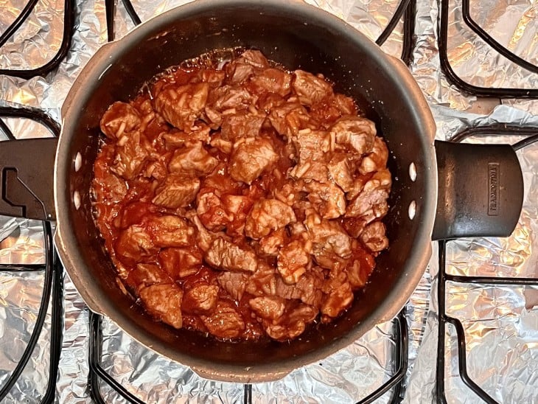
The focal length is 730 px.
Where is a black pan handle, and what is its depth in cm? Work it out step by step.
Pixel: (477, 190)
Opposite edges: (472, 236), (483, 144)
Size in the image = sqrt((483 - 472)^2 + (236 - 144)^2) = 93 px
True size: about 5.5 cm
Depth = focal length * true size / size in the image = 730 * 5.5 / 93 = 43.2 cm
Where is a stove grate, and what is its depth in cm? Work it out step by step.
Pixel: (247, 388)
Opposite edges: (90, 368), (406, 366)
Size in the image = sqrt((406 - 90)^2 + (368 - 366)^2) = 316 px
True size: about 21.6 cm
Depth = focal length * true size / size in the image = 730 * 21.6 / 316 = 49.9 cm
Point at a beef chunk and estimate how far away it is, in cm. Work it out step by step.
Pixel: (231, 256)
Opposite edges: (205, 251), (257, 264)
Size in the image = sqrt((257 - 205)^2 + (264 - 251)^2) = 54 px
True size: about 3.3 cm
Depth = focal length * true size / size in the image = 730 * 3.3 / 54 = 44.6 cm
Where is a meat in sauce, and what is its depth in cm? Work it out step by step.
Pixel: (242, 197)
Opposite edges: (101, 149), (386, 246)
Size in the image = sqrt((386 - 101)^2 + (246 - 149)^2) = 301 px
True size: about 18.9 cm
Depth = focal length * true size / size in the image = 730 * 18.9 / 301 = 45.8 cm
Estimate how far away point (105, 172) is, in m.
0.46
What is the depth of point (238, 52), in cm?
48.7
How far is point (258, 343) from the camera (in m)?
0.47
